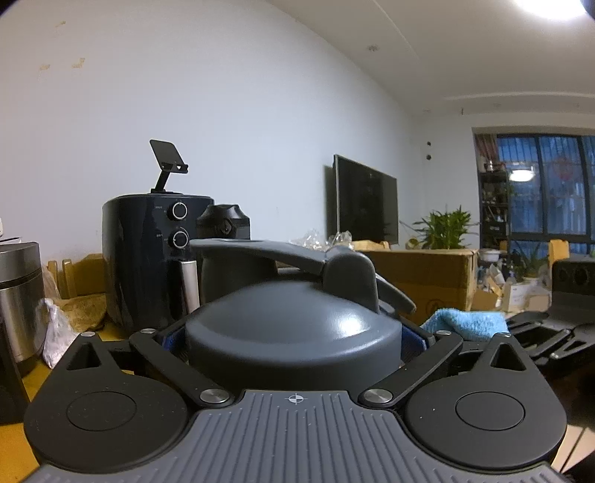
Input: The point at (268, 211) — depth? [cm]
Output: approximately 130.0cm
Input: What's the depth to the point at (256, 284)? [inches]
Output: approximately 3.9in
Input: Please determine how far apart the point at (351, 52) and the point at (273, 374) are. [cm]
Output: approximately 229.2cm
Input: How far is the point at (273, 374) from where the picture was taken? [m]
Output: approximately 0.072m
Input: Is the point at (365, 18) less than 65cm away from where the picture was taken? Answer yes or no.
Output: no
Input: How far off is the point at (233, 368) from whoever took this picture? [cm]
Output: approximately 7.6cm
